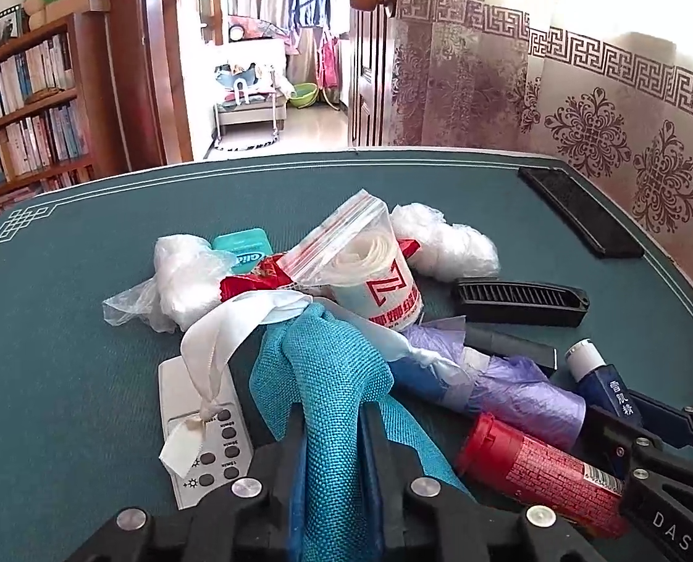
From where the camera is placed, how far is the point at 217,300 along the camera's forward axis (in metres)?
0.198

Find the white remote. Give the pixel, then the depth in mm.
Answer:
(207, 436), 147 mm

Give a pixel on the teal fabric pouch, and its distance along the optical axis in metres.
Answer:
[331,399], 0.111 metres

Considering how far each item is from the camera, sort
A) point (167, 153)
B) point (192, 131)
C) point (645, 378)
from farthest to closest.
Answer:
point (192, 131)
point (167, 153)
point (645, 378)

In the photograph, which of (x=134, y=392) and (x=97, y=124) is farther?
(x=97, y=124)

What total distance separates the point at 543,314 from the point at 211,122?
3.265 metres

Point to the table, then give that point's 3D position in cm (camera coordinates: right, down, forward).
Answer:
[28,337], at (-22.5, 3.4, 19.7)

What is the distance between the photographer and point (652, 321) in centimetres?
23.4

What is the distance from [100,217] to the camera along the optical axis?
313 mm

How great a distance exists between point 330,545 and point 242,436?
7.8 centimetres

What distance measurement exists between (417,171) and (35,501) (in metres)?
0.420

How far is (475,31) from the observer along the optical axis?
0.409 meters

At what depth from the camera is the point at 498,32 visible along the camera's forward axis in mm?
425

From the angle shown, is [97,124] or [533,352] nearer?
[533,352]

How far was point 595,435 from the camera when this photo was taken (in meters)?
0.140

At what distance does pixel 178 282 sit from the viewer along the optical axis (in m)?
0.196

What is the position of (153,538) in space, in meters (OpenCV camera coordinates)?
(-0.040, 0.052, 0.057)

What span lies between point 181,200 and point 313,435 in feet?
0.978

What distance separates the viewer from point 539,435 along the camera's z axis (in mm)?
146

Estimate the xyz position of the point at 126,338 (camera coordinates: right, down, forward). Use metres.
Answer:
(-0.135, 0.033, 0.204)
